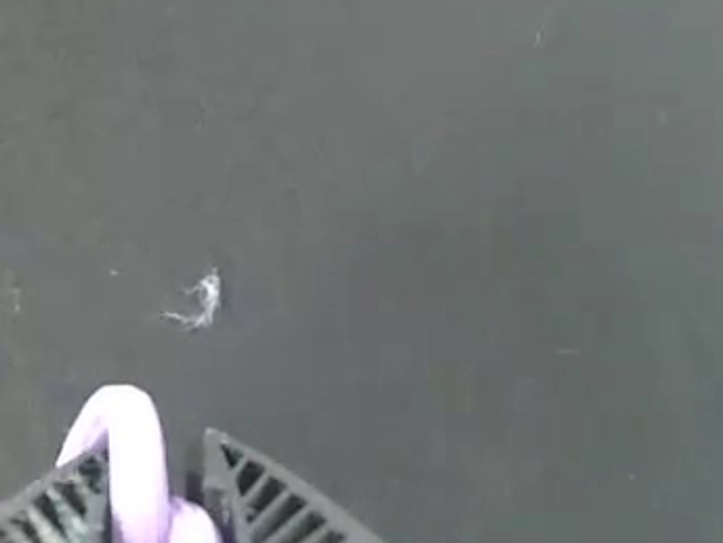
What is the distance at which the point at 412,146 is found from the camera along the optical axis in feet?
0.986

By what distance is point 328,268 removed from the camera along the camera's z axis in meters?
0.286

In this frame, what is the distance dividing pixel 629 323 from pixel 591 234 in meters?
0.029

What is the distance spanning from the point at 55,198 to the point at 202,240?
1.82 inches

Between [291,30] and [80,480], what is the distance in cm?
21.2

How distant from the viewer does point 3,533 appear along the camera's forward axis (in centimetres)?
10.5

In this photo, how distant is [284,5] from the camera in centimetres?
30.5

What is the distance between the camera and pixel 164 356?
0.271 m

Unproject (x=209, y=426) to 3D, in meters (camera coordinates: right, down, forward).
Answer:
(-0.043, 0.044, 0.269)

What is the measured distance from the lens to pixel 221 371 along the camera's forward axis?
273mm

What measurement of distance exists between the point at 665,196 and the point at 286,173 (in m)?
0.116

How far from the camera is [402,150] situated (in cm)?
29.9

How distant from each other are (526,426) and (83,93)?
16.6cm

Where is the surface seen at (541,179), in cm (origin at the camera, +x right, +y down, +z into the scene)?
(5.4, -2.8, 30.5)

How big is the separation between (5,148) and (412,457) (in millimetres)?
152

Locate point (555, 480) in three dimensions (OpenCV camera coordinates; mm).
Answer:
(55, 60, 282)

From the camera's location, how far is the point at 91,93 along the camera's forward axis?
11.31 inches

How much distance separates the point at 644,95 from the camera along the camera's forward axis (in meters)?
0.317
